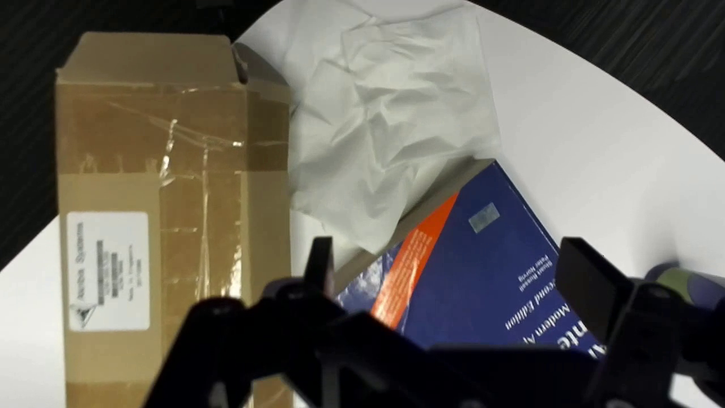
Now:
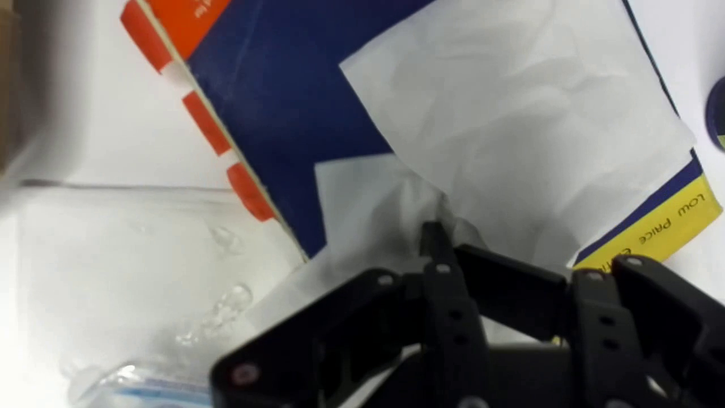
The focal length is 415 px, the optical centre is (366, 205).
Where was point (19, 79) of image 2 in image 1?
hidden
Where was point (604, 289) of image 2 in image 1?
on the gripper
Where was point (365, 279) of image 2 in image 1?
on the gripper
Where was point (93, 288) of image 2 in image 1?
out of view
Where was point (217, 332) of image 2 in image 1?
out of view
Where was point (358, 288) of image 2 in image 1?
on the gripper
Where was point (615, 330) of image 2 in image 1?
on the gripper
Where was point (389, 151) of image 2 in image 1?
hidden
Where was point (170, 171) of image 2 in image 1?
hidden
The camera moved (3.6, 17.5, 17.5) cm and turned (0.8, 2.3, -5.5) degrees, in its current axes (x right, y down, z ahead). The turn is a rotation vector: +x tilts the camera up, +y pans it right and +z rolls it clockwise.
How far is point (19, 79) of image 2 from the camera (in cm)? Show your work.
In image 1: hidden, so can't triangulate
Depth by eye ≈ 16.7 cm
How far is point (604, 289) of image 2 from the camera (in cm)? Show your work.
In image 1: it moves with the camera, so can't triangulate
Depth by eye ≈ 11.5 cm
